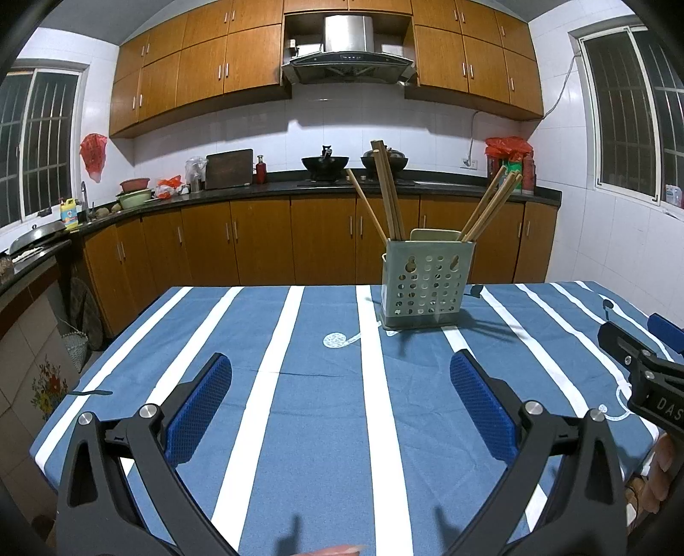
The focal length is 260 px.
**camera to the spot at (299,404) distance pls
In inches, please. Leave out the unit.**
10.5

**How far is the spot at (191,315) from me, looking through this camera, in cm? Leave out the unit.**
42.9

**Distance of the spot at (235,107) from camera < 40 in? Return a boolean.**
false

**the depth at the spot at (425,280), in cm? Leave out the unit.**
37.2

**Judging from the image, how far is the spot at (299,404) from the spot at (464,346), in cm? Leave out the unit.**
24.9

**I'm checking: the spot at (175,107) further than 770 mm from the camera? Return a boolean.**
true

